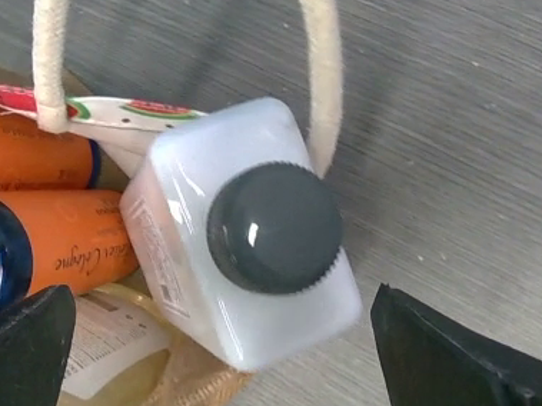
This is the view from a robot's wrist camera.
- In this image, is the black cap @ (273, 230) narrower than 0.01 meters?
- no
